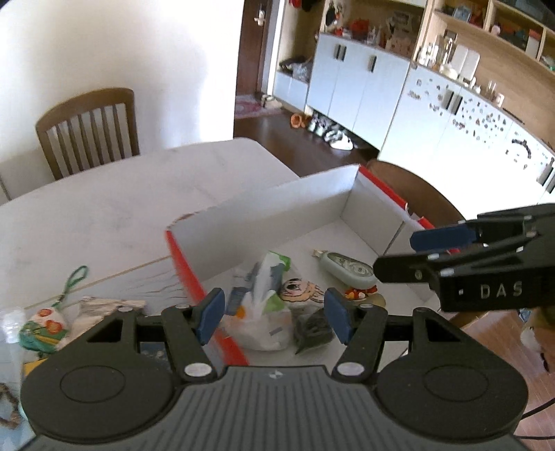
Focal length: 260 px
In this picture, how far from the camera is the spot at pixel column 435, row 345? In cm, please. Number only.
6.2

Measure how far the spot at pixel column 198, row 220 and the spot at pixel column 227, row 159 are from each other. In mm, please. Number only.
297

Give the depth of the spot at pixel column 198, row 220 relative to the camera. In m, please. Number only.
0.249

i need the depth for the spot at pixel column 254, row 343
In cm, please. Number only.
24.9

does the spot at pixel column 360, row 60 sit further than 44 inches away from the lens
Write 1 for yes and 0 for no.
1

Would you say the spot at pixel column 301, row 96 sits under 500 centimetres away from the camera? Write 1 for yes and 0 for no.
1

